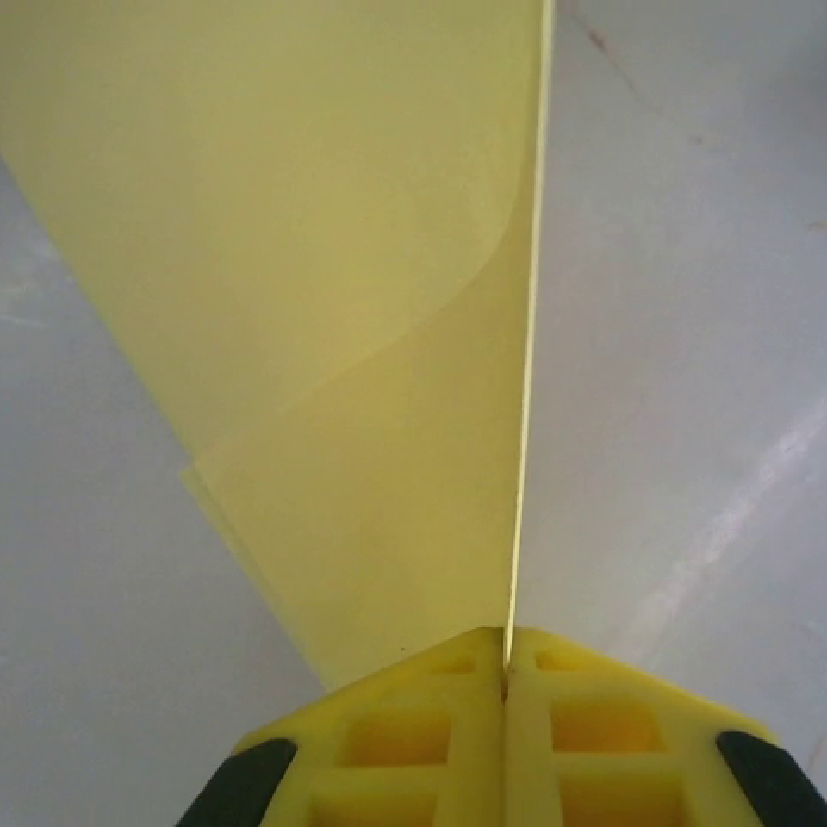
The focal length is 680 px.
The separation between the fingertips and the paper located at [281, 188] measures 7.9 cm.
